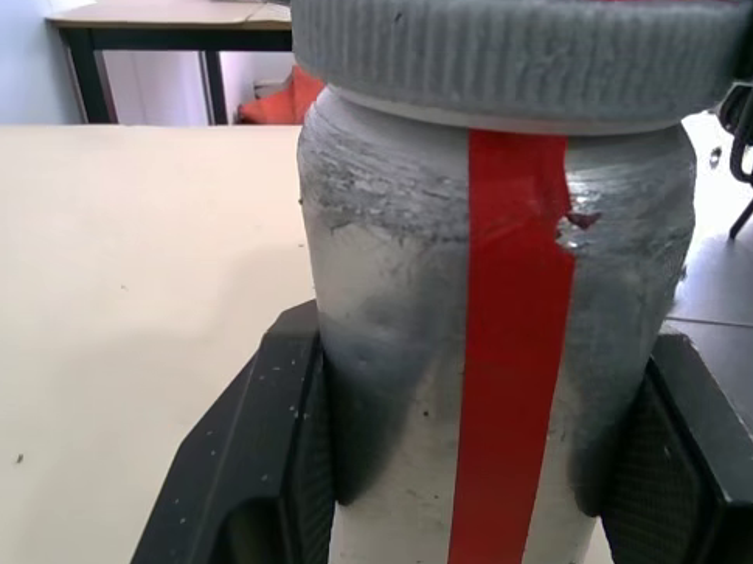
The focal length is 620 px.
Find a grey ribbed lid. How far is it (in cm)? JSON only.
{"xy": [531, 33], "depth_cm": 5.3}
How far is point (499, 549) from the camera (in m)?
0.08
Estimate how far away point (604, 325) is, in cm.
6.3
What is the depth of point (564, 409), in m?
0.07
